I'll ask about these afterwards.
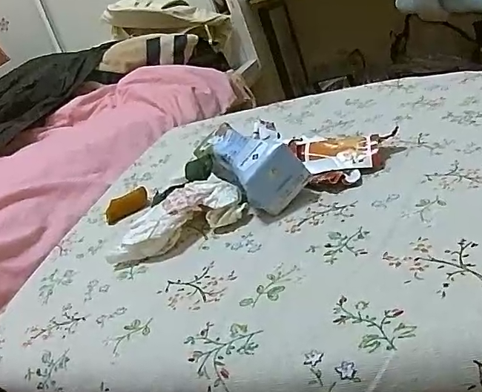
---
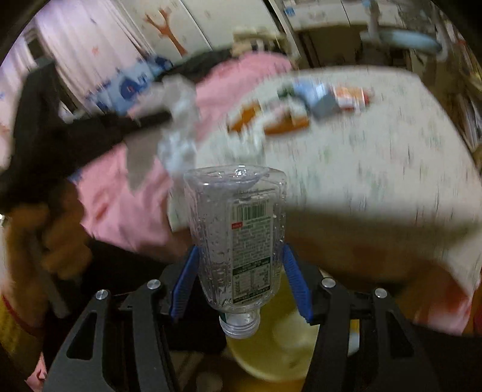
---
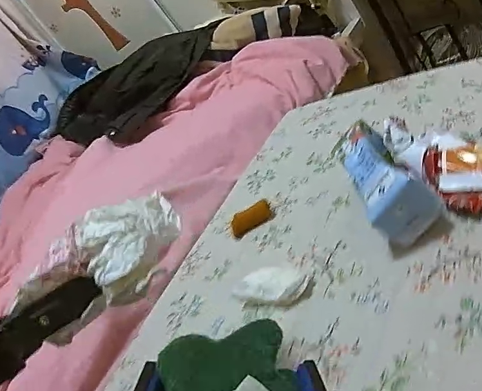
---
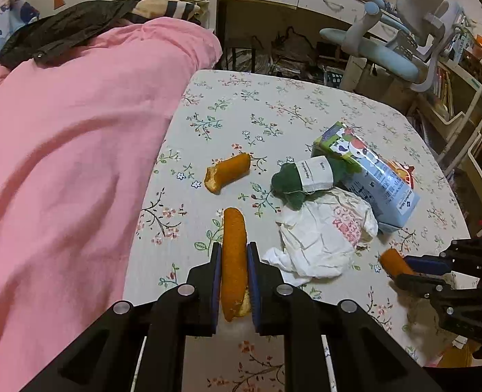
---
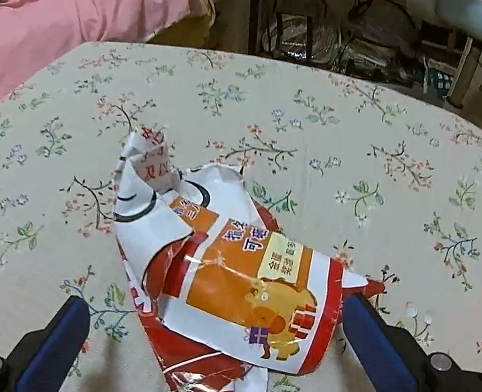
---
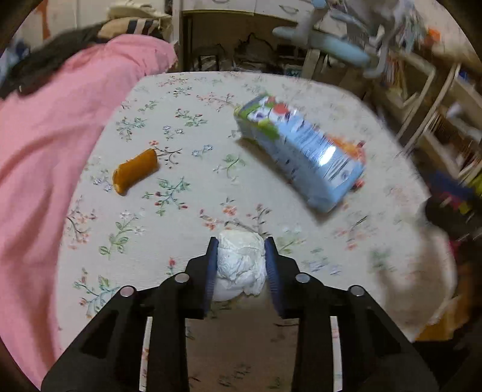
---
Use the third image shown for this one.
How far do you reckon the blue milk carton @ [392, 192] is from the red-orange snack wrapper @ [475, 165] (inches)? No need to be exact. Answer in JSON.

{"estimate_in": 3}

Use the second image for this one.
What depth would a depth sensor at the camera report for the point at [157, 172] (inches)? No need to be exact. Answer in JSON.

{"estimate_in": 14}

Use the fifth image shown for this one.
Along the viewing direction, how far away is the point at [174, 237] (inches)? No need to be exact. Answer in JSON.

{"estimate_in": 5}

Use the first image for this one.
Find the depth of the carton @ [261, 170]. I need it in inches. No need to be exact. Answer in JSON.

{"estimate_in": 14}

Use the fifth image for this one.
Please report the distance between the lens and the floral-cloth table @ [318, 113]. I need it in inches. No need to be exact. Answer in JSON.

{"estimate_in": 10}

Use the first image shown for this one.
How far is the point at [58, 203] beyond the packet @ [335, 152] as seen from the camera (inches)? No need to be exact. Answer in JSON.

{"estimate_in": 5}

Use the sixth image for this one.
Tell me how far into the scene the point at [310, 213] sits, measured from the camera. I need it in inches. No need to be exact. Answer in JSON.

{"estimate_in": 6}

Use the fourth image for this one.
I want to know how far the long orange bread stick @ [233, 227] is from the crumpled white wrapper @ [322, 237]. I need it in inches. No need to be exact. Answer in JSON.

{"estimate_in": 3}

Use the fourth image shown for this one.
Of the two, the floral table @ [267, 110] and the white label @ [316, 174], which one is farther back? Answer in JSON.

{"estimate": "floral table"}

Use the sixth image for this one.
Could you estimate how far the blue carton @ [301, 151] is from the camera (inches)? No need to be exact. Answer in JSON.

{"estimate_in": 5}

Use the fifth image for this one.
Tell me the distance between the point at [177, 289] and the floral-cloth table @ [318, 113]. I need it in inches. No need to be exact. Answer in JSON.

{"estimate_in": 8}

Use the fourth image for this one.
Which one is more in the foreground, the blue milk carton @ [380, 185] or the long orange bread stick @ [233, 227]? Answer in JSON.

{"estimate": "long orange bread stick"}

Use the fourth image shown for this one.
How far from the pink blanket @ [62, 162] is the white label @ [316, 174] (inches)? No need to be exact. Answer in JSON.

{"estimate_in": 9}

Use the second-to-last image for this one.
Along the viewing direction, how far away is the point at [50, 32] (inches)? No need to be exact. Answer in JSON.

{"estimate_in": 13}

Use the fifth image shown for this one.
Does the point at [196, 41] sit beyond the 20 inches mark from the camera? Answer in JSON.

{"estimate": true}

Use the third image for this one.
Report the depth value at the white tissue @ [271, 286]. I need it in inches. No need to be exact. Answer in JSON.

{"estimate_in": 12}

